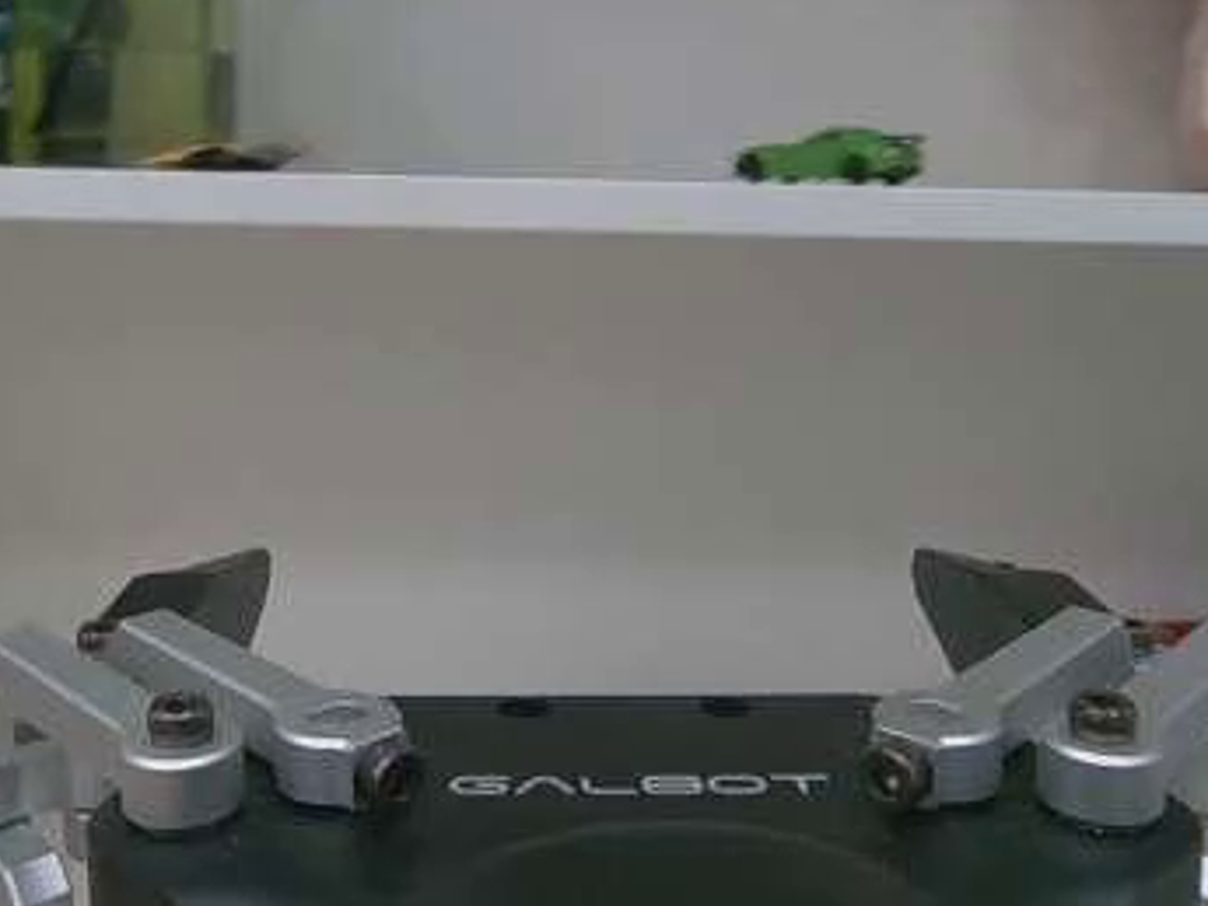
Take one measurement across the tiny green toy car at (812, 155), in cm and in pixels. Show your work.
Physical size ≈ 7.8 cm
Edge pixels: (740, 155), (922, 155)
Apparent size = 922 − 740 = 182 px
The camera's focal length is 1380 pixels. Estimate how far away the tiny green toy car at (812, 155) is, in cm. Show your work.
Depth = focal length × physical size ÷ apparent size = 1380 × 7.8 ÷ 182 = 59.1 cm
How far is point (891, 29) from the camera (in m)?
0.727
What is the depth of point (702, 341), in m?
0.737
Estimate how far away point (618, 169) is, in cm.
73.0
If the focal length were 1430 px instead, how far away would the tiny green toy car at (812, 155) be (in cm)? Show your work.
Depth = focal length × physical size ÷ apparent size = 1430 × 7.8 ÷ 182 = 61.3 cm
